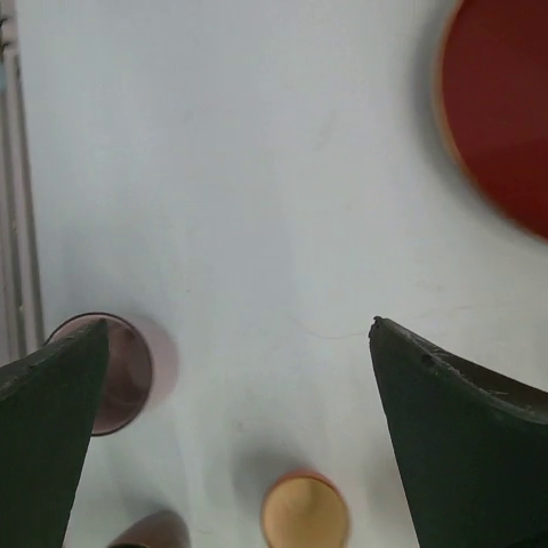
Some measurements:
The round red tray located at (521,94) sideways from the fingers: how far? Right by 24.6 centimeters
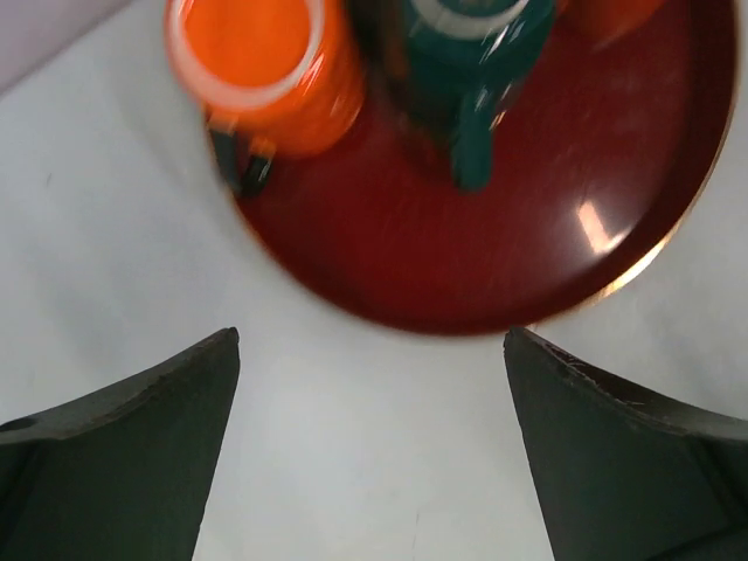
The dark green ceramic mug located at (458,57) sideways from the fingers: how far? Right by 3.5 centimeters
